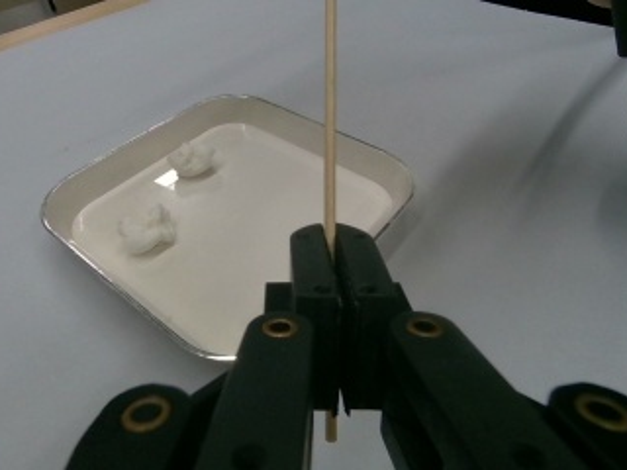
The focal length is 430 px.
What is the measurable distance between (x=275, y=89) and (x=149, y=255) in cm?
17.8

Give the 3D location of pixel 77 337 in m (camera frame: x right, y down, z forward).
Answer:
(-0.101, 0.044, 0.174)

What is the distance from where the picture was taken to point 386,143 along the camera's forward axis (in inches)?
10.97

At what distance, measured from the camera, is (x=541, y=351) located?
0.181 metres

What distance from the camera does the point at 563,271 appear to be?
0.211m

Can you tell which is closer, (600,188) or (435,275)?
(435,275)

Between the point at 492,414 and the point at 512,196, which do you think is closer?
the point at 492,414

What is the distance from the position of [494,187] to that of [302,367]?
22.3 cm

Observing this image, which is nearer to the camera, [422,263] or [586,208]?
[422,263]

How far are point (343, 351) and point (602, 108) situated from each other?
325 millimetres

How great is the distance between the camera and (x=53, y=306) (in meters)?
0.184

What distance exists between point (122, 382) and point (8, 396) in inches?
1.70

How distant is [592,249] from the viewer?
221 millimetres

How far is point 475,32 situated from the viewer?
40.4 centimetres

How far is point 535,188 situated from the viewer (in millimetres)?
252

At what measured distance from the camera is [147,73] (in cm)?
33.4

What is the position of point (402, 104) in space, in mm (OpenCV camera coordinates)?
(64, -94, 312)

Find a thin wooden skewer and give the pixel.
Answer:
[330, 118]
